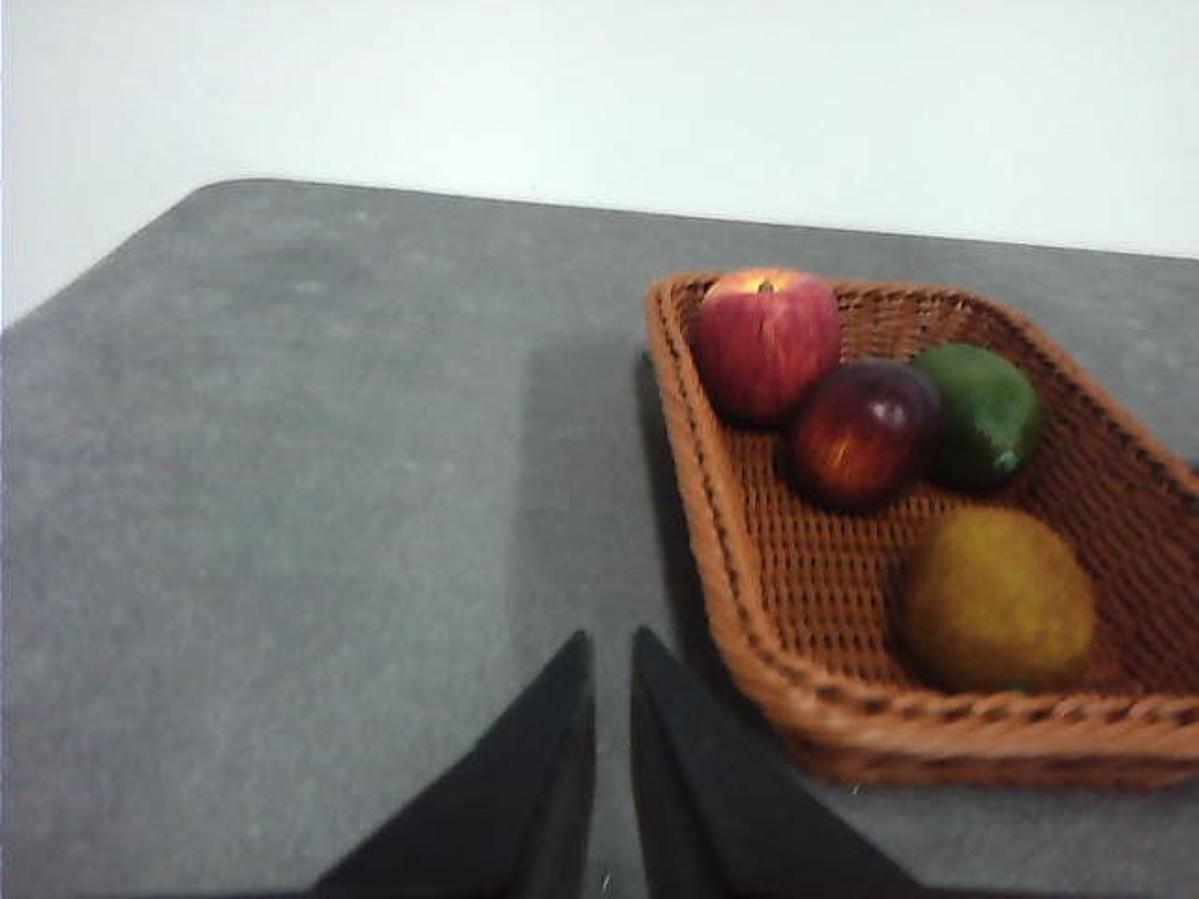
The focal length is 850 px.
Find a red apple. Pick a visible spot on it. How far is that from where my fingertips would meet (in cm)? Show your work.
Where the fingertips would meet: at (620, 654), depth ≈ 12.3 cm
Red apple: at (769, 341), depth ≈ 37.9 cm
Forward = object depth − fingertip depth = 37.9 − 12.3 = 25.6 cm
Right of the fingertips ≈ 6.8 cm
Down from the fingertips ≈ -7.8 cm
Total distance = √(forward² + right² + down²) = √(25.6² + 6.8² + (-7.8)²) = 27.6 cm
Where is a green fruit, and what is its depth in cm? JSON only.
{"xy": [978, 414], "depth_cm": 36.0}
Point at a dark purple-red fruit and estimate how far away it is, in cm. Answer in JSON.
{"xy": [860, 431], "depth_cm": 33.5}
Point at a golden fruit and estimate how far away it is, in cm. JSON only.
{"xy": [993, 600], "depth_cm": 26.3}
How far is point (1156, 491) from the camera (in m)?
0.319
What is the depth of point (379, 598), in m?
0.308
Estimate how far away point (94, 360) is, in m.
0.429
